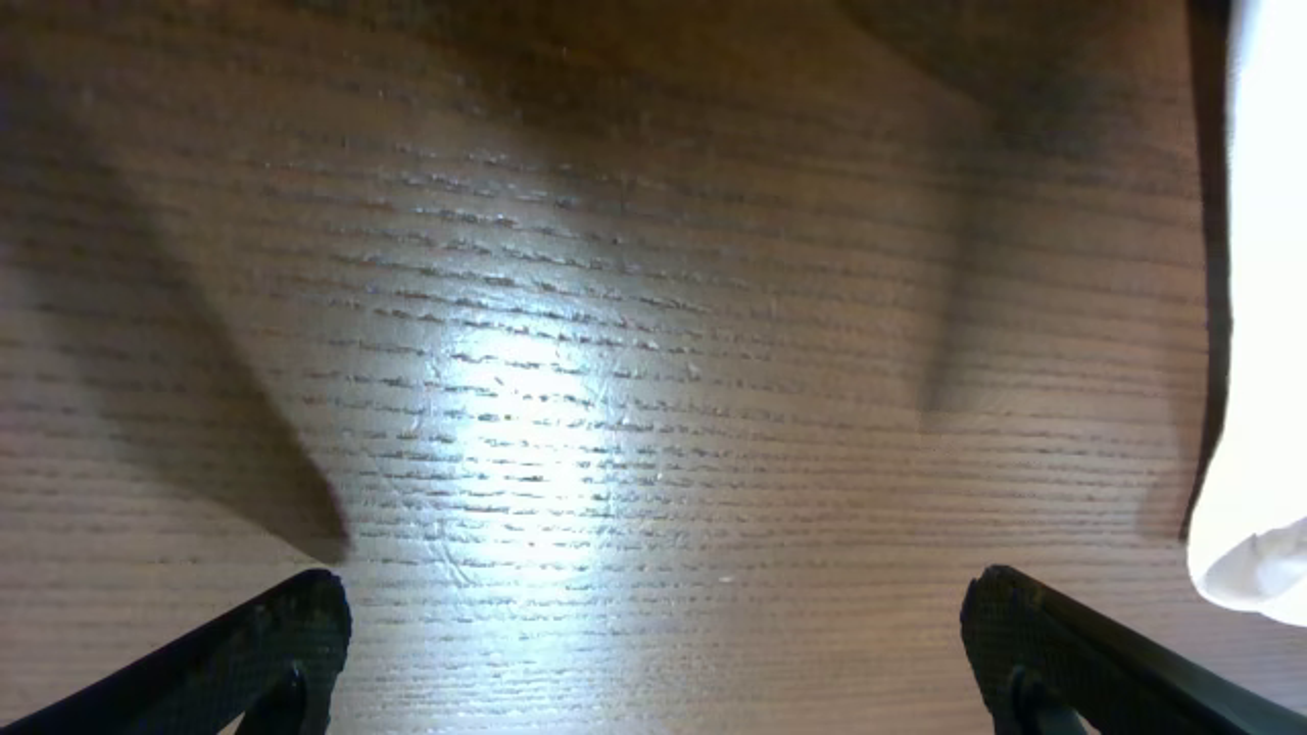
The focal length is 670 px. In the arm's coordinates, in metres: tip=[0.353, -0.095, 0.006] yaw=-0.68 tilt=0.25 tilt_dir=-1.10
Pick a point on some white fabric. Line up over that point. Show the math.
White fabric: at (1250, 513)
Going straight down, the gripper lands at: (630, 519)
Offset right in the picture ≈ 0.141 m
Offset up in the picture ≈ -0.025 m
Picture right, in the arm's axes = (cos(yaw), sin(yaw)) = (cos(-0.68), sin(-0.68)) = (0.778, -0.629)
Picture up, in the arm's axes = (-sin(yaw), cos(yaw)) = (0.629, 0.778)
Move = offset right · picture right + offset up · picture up = 0.141 · (0.778, -0.629) + (-0.025) · (0.629, 0.778) = (0.094, -0.108) m
Goal = tip + move = (0.353, -0.095) + (0.094, -0.108) = (0.447, -0.203) m
Length of the move = √(0.094² + (-0.108)²) = 0.143 m
Lined up before the move (within 0.02 m)? 0.143 ≥ 0.02, so no
